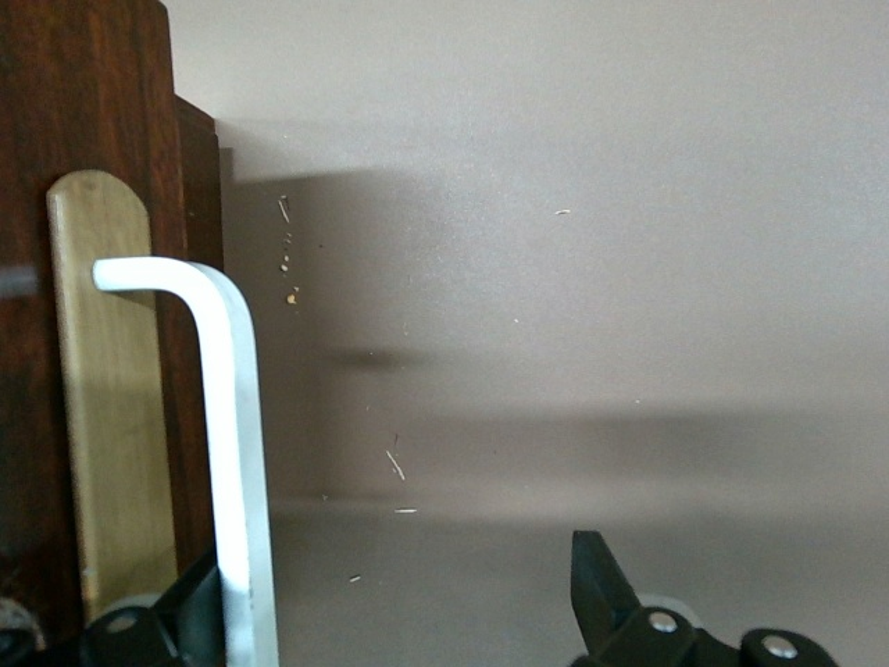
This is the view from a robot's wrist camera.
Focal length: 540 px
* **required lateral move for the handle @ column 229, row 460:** left
